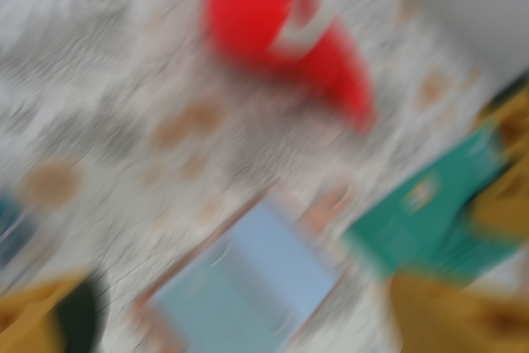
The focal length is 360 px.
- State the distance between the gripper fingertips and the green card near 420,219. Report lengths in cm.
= 6.9
